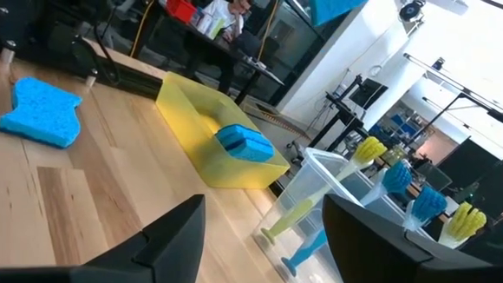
**Question:** Tell me the sideways offset of the bright-blue sponge seen at (41, 120) relative to the end effector.
A) left 22.9 cm B) right 22.9 cm
**Answer:** A) left 22.9 cm

**Question:** Tell me the sideways offset of the yellow bin seen at (230, 174) relative to the end effector.
A) left 3.0 cm B) right 3.0 cm
**Answer:** A) left 3.0 cm

**Question:** In the approach direction, what's the distance between the fingertips and the yellow bin seen at (230, 174)?
A) 31.1 cm B) 19.5 cm
**Answer:** A) 31.1 cm

**Question:** Approach-axis distance from fingertips to the bright-blue sponge seen at (41, 120), please.
A) 8.3 cm B) 20.0 cm C) 12.9 cm
**Answer:** B) 20.0 cm

